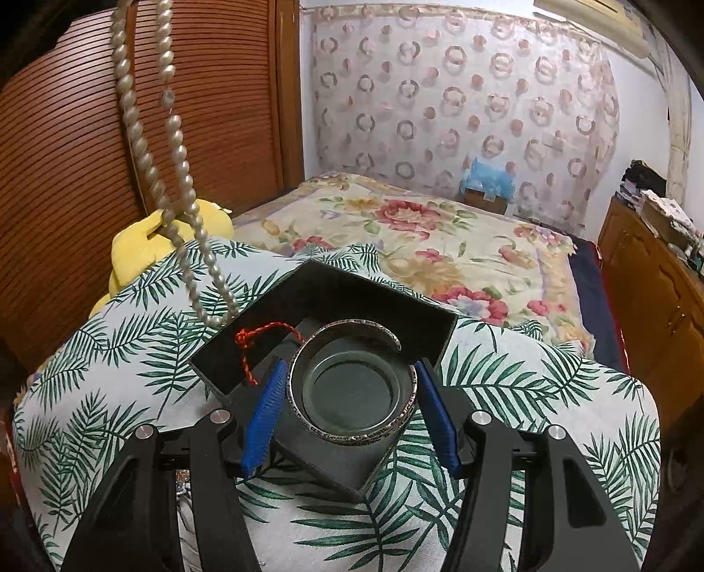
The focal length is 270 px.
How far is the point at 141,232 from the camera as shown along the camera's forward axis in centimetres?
49.8

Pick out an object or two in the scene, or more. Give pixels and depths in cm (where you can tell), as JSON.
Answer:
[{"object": "floral bed", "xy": [440, 237], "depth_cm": 93.9}, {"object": "silver bangle", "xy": [352, 433]}, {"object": "dark green bangle", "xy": [354, 383]}, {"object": "palm-leaf cloth", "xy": [505, 387], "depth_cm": 18.4}, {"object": "red cord", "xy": [243, 338]}, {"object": "necklace", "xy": [175, 145]}]

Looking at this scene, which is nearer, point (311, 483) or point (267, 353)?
point (311, 483)

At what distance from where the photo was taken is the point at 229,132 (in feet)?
2.80

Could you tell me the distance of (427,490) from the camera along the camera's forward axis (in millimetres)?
133

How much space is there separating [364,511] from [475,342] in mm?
161

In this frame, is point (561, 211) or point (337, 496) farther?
point (561, 211)

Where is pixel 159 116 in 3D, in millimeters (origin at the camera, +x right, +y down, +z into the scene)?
(-612, -578, 558)

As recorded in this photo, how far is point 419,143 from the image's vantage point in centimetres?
167.7

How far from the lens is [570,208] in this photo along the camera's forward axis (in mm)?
1360

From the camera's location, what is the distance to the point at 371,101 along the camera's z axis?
1.60m

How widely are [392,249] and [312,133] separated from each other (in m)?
1.68

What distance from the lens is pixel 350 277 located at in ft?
0.67

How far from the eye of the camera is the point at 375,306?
20.0 cm

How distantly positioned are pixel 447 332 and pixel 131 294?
38.1cm

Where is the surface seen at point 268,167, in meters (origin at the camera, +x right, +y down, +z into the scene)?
(-0.391, -0.613, 1.138)

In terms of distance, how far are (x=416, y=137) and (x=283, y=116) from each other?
1.03 m
